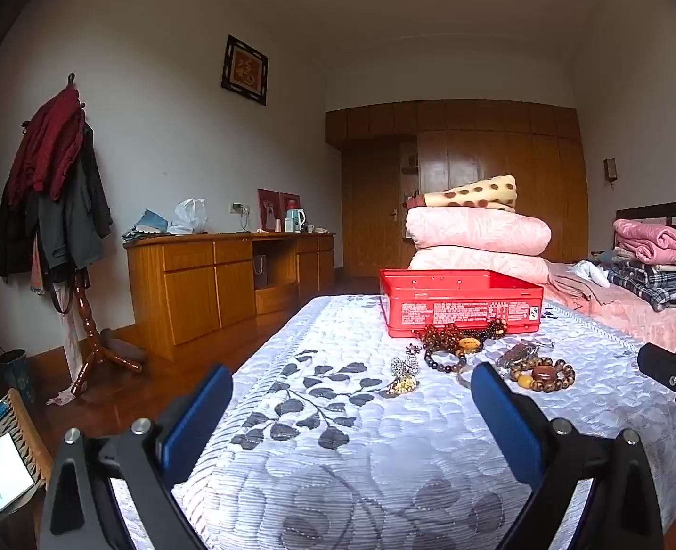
**Is the small metal trinket at (406, 381) nearer to the camera than the red open tin box at (461, 305), or the other way round?
Options: the small metal trinket | the red open tin box**
the small metal trinket

**How far is point (365, 450) from me, looking through this camera?
Options: 0.164 m | 0.257 m | 0.105 m | 0.403 m**
0.164 m

**From this vantage point, how far off is point (253, 165)?
Options: 7.760 m | 4.539 m | 2.654 m | 1.552 m**
2.654 m

**depth of the wooden dresser at (219, 282)
Options: 1.755 m | 9.170 m | 5.284 m | 3.045 m**
1.755 m

**Can you measure the wooden dresser at (219, 282) to the small metal trinket at (406, 381)?
Options: 1.713 m | 3.309 m**
1.713 m

**distance camera point (412, 421)
Options: 0.194 m | 0.364 m | 0.682 m | 0.104 m**
0.194 m

**Work out whether point (281, 335) or point (272, 191) is the more distant one.
Options: point (272, 191) | point (281, 335)**
point (272, 191)

